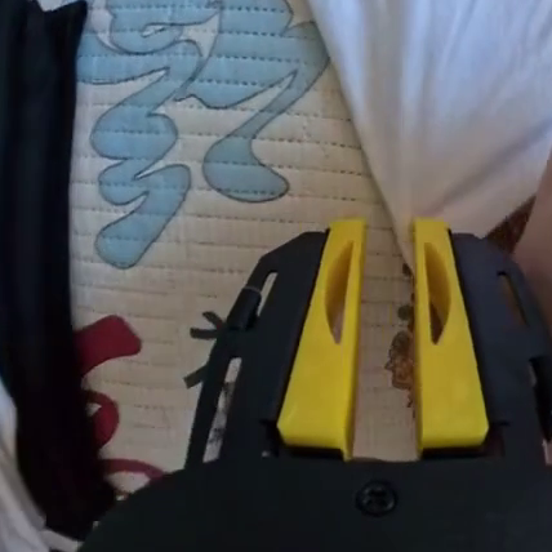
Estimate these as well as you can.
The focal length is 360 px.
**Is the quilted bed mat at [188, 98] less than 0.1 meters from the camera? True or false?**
False

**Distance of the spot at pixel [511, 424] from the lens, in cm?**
5.6 centimeters

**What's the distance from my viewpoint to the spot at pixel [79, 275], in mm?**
199 millimeters

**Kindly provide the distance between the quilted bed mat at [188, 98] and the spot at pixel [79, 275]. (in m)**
0.114 meters

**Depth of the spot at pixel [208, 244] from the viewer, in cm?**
19.2 centimeters

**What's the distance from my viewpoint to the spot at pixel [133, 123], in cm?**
17.9 centimeters

